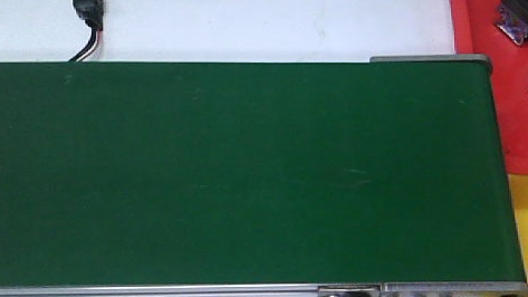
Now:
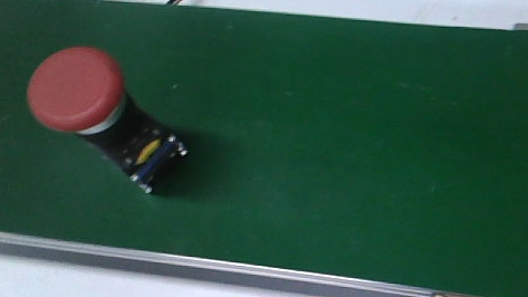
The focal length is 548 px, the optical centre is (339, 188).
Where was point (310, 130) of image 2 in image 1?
[197, 158]
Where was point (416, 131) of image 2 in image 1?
[293, 150]
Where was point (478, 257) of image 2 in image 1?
[355, 251]
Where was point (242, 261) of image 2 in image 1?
[137, 282]
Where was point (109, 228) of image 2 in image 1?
[2, 267]
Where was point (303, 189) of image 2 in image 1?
[192, 210]
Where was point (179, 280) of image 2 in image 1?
out of view
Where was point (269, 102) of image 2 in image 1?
[157, 138]
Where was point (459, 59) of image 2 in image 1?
[325, 89]
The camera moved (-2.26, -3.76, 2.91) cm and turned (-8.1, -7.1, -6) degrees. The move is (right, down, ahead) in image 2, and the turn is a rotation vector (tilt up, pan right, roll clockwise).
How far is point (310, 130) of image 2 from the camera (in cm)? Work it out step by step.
Same point in image 1: (197, 158)
Lens distortion: small
Without the rotation = (197, 158) rotated by (8.1, 7.1, 6) degrees = (273, 70)
Shift in y = 70 - 130 = -60 px
Pixels from centre = 70 - 188 = -118 px
Depth = (focal length · move down - pixels from centre · move ahead) / shift = (548 · (-3.76) - (-118) · 2.91) / (-60) = (-2060.48 - (-343.38)) / (-60) = -1717.1 / (-60) = 28.6 cm
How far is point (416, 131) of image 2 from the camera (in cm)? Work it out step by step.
Same point in image 1: (293, 150)
Lens distortion: small
Without the rotation = (293, 150) rotated by (8.1, 7.1, 6) degrees = (369, 70)
Shift in y = 70 - 131 = -61 px
Pixels from centre = 70 - 188 = -118 px
Depth = (focal length · move down - pixels from centre · move ahead) / shift = (548 · (-3.76) - (-118) · 2.91) / (-61) = (-2060.48 - (-343.38)) / (-61) = -1717.1 / (-61) = 28.1 cm
